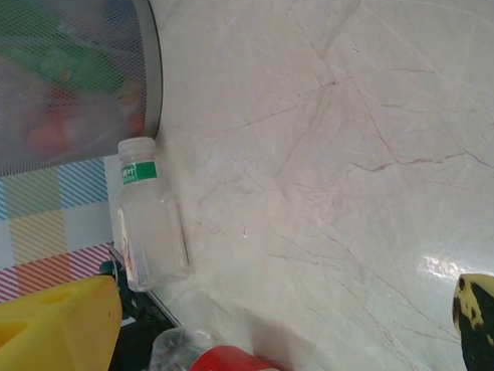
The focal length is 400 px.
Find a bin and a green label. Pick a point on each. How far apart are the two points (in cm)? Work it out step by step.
Bin: at (61, 60), depth ≈ 36.1 cm
Green label: at (138, 171), depth ≈ 42.5 cm
Difference across the image ≈ 11.6 cm
Depth difference = 42.5 - 36.1 = 6.4 cm
Distance = √(difference across the image² + depth difference²) = √(11.6² + 6.4²) = 13.2 cm
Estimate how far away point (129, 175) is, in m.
0.425
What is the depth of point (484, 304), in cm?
7.9
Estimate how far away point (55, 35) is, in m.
0.355
